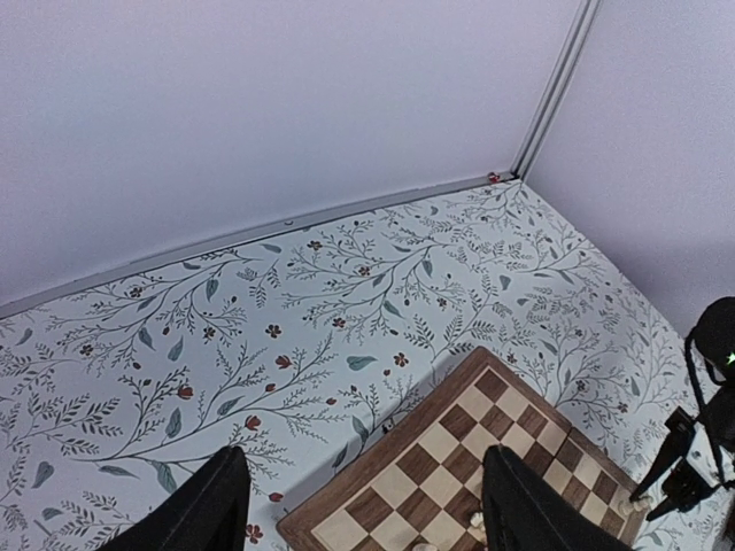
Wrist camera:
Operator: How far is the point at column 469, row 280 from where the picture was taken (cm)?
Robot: The point at column 469, row 280 sits about 52.7 cm away.
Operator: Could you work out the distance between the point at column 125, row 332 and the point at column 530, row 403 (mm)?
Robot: That's roughly 443 mm.
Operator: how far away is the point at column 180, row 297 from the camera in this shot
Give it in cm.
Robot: That's 41.6 cm.
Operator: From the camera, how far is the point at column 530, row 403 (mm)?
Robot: Estimated at 377 mm.
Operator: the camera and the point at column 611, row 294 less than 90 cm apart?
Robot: Yes
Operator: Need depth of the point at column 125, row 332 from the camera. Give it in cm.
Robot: Around 36.9 cm.
